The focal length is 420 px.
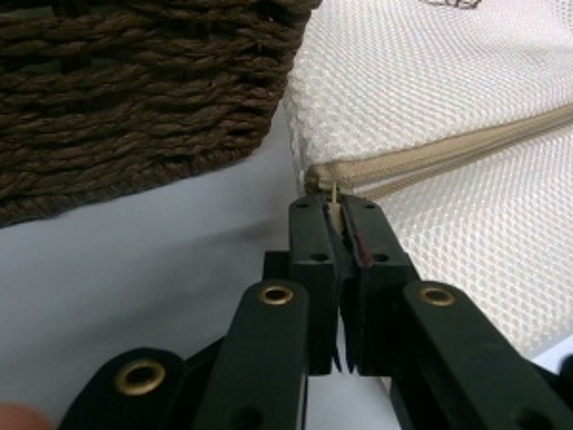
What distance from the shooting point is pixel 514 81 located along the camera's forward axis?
196mm

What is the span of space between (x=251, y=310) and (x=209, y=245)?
63 millimetres

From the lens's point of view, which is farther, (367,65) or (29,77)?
(367,65)

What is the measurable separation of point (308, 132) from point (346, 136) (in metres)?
0.013

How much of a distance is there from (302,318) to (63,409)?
0.232 feet

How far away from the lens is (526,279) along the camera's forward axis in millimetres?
149

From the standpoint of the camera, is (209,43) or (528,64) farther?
(528,64)

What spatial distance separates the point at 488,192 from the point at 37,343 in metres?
0.163

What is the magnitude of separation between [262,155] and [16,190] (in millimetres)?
77

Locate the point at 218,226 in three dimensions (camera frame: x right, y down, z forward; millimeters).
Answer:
(-22, 4, 133)

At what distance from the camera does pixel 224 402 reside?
51 millimetres

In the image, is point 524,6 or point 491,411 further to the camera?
point 524,6

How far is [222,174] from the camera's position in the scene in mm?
142

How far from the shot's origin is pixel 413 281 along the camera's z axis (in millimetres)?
75

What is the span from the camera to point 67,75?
0.082 meters

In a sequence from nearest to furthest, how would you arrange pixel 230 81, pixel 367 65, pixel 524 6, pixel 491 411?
pixel 491 411, pixel 230 81, pixel 367 65, pixel 524 6

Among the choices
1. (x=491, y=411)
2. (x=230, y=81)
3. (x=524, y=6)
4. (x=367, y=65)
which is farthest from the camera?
(x=524, y=6)

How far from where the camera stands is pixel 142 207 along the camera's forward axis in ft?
0.419

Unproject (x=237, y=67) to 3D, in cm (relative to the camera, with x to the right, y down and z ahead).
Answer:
(-1.2, -3.7, 10.4)

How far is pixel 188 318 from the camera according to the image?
11.7 centimetres

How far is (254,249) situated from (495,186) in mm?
106

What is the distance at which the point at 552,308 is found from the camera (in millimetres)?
146

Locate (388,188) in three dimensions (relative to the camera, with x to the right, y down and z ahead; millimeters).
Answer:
(36, -9, 144)
